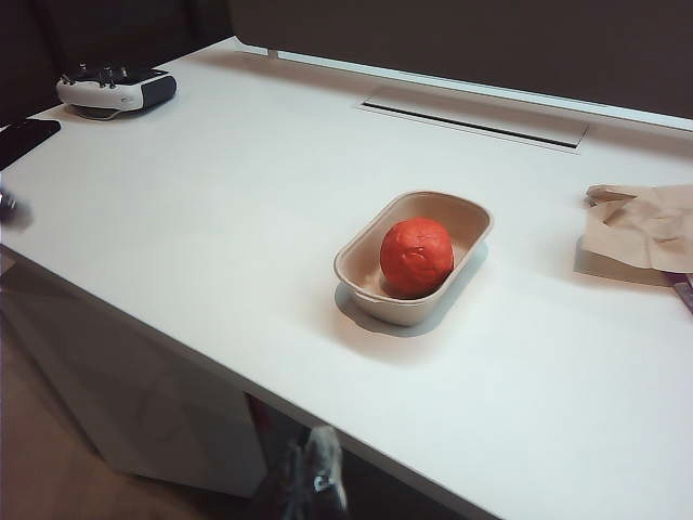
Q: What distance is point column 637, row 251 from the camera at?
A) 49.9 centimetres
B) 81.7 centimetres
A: A
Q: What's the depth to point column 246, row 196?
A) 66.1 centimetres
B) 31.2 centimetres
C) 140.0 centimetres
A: A
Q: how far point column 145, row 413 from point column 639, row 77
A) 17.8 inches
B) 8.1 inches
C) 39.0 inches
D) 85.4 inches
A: C
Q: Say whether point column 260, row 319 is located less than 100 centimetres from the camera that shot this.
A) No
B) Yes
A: B
